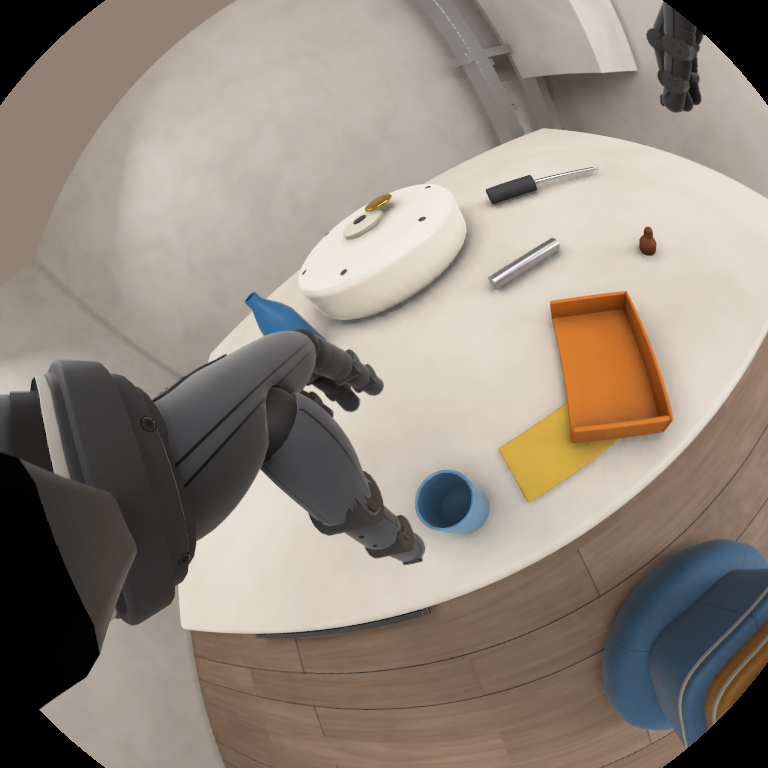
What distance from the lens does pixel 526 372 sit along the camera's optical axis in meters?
0.271

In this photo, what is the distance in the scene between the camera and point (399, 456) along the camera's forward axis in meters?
0.303

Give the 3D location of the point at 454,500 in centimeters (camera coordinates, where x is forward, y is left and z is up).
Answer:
(24.3, -6.5, -10.7)

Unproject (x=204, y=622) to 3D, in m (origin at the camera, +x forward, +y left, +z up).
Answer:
(0.303, 0.313, -0.416)

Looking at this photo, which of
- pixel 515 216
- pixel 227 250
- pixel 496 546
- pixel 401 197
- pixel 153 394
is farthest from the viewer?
pixel 153 394

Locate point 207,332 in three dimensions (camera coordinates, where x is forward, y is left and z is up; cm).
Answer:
(234.7, 168.8, 49.3)

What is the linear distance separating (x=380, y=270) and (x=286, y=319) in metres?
0.164

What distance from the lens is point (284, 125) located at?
137.0cm

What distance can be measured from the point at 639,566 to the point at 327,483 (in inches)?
39.09

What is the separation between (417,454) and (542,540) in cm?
15.3

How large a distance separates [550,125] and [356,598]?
3.044 metres

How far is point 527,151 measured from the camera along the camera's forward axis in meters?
0.545

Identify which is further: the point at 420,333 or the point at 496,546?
the point at 420,333

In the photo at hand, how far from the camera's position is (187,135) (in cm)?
114.8

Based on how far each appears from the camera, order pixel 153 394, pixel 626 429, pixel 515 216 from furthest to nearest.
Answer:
1. pixel 153 394
2. pixel 515 216
3. pixel 626 429

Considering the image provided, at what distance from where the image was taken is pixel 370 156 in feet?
5.627

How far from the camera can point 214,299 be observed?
2160 mm

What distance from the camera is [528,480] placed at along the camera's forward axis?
0.707ft

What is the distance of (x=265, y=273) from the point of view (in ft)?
7.112

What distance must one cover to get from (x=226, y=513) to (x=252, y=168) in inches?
93.84

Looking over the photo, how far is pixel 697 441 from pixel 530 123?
286.0 centimetres

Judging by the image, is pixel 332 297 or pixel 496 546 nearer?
pixel 496 546

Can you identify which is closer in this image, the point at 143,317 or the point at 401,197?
the point at 401,197
